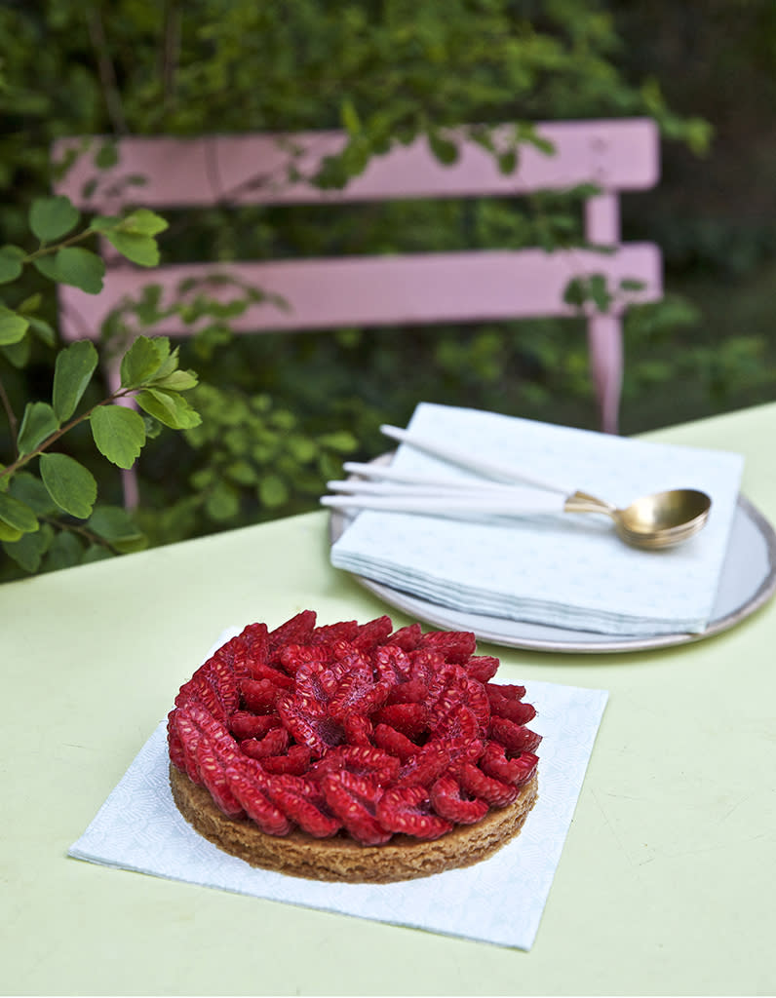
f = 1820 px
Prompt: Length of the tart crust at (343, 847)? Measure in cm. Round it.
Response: 11 centimetres.

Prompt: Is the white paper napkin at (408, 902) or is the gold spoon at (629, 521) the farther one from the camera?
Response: The gold spoon.

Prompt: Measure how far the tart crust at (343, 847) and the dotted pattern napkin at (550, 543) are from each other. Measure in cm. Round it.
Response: 22 centimetres.

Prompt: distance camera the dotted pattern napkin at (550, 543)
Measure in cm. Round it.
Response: 78 centimetres.

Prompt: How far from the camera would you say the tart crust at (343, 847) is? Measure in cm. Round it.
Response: 59 centimetres.

